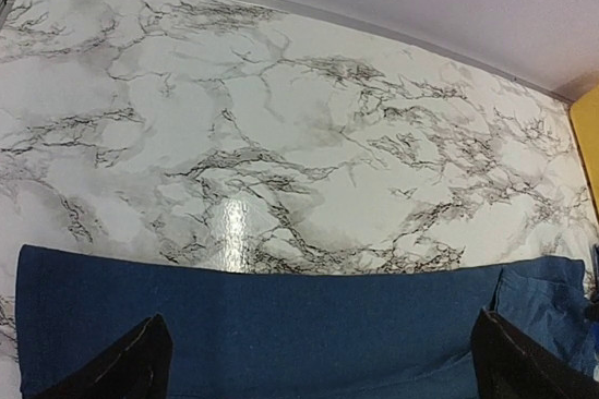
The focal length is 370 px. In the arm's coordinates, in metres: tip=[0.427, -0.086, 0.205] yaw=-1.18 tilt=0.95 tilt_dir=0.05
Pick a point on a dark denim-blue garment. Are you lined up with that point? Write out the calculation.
Dark denim-blue garment: at (271, 339)
Spot straight below the gripper: (216, 321)
Error right in the picture ~ 0.044 m
Error up in the picture ~ -0.014 m
Picture right, in the arm's axes = (cos(yaw), sin(yaw)) = (cos(-1.18), sin(-1.18)) = (0.381, -0.925)
Picture up, in the arm's axes = (-sin(yaw), cos(yaw)) = (0.925, 0.381)
Move = error right * picture right + error up * picture up = 0.044 * (0.381, -0.925) + (-0.014) * (0.925, 0.381) = (0.004, -0.046) m
Goal = tip + move = (0.427, -0.086) + (0.004, -0.046) = (0.431, -0.132) m
Distance to move = sqrt(0.004**2 + (-0.046)**2) = 0.046 m
Lined up (within 0.02 m)? 0.046 >= 0.02, so no
